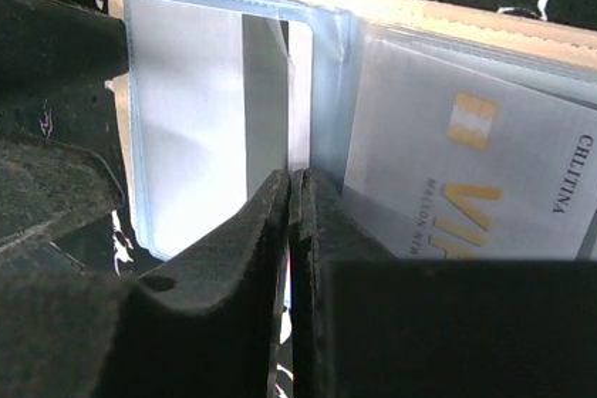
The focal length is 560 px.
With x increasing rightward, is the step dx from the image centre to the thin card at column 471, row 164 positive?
yes
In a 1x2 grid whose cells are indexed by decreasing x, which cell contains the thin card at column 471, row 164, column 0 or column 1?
column 0
